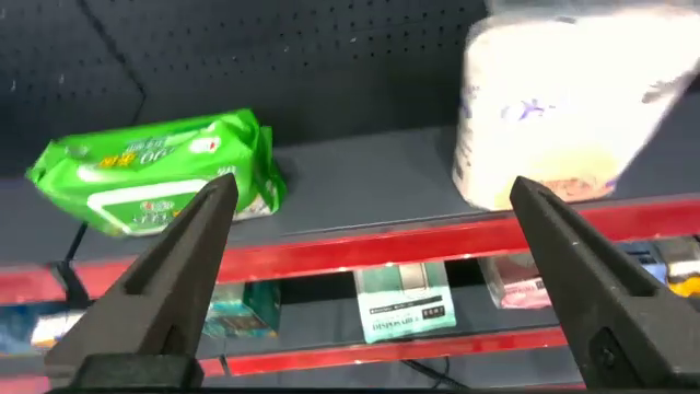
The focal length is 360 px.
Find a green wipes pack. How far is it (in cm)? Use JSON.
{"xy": [159, 174], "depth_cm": 30.2}
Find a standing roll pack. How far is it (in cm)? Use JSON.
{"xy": [558, 109], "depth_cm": 25.9}
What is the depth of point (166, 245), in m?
0.100
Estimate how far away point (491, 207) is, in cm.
35.0
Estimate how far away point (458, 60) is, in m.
0.503
